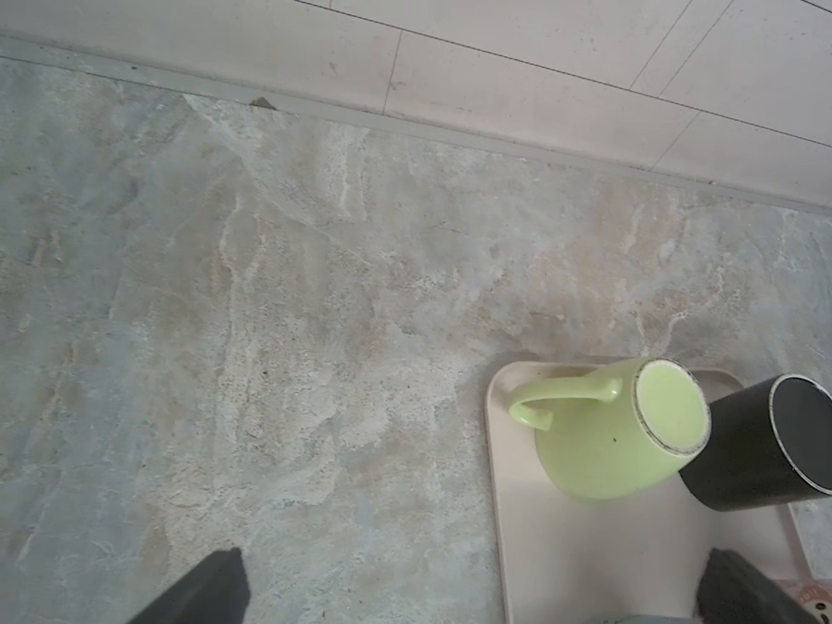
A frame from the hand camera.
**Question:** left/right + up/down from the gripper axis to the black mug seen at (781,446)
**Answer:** Right by 20.7 cm / down by 15.1 cm.

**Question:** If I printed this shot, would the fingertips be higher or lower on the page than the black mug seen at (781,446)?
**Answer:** Lower.

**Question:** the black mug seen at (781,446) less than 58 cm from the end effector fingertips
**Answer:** Yes.

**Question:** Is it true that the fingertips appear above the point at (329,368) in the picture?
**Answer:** No.

